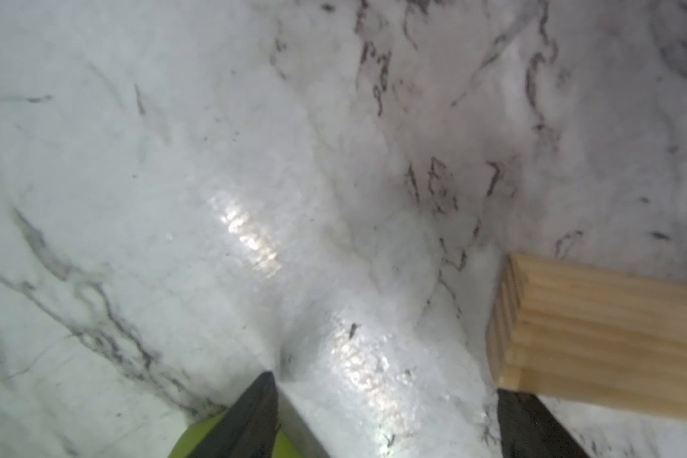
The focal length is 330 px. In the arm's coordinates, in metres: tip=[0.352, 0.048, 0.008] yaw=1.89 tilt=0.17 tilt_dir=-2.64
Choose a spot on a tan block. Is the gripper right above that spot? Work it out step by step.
Tan block: pixel (631, 344)
Where the gripper would land: (383, 378)
Offset right in the picture ≈ 0.058 m
Offset up in the picture ≈ 0.025 m
Picture right, in the arm's axes = (cos(yaw), sin(yaw)) = (cos(1.89), sin(1.89)) = (-0.314, 0.949)
Picture up, in the arm's axes = (-sin(yaw), cos(yaw)) = (-0.949, -0.314)
Move = offset right × picture right + offset up × picture up = 0.058 × (-0.314, 0.949) + 0.025 × (-0.949, -0.314) = (-0.042, 0.047) m
New position = tip + move = (0.352, 0.048) + (-0.042, 0.047) = (0.310, 0.095) m
Length of the move = √((-0.042)² + 0.047²) = 0.063 m
Lined up (within 0.02 m)? 0.063 ≥ 0.02, so no
